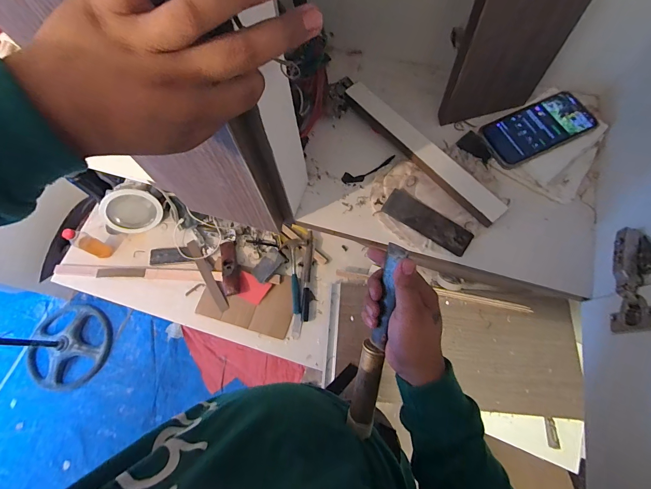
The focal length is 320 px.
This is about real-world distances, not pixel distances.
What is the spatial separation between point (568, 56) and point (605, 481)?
0.57 m

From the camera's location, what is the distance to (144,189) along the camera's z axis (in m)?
1.11

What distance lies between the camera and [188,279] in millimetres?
1102

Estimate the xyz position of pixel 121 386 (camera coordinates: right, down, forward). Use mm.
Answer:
(-1179, 822, 1866)

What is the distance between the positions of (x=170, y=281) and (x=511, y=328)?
1.09m

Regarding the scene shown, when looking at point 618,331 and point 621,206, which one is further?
point 621,206

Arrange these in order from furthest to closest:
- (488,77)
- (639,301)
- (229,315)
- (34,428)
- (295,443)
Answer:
(34,428)
(229,315)
(488,77)
(639,301)
(295,443)

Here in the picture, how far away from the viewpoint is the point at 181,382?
72.40 inches

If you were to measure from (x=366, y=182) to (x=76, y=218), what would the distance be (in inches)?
67.09

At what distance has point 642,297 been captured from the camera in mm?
356

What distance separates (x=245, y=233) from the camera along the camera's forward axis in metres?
1.15

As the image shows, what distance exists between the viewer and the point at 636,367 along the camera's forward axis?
33.6 centimetres

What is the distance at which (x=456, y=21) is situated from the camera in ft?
1.64

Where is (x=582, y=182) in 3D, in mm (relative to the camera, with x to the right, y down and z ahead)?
(385, -93, 485)

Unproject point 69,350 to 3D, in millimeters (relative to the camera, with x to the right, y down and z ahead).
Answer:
(-1509, 624, 1901)

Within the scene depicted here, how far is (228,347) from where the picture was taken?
1855 mm

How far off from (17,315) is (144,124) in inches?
100.49

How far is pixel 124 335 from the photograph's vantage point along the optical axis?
6.472 feet

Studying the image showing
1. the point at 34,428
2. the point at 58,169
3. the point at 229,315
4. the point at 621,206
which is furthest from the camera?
the point at 34,428

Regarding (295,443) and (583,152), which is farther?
(583,152)

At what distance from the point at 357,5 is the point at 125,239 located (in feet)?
3.48

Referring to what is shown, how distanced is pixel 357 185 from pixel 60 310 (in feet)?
7.44

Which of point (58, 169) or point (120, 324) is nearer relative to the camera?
point (58, 169)
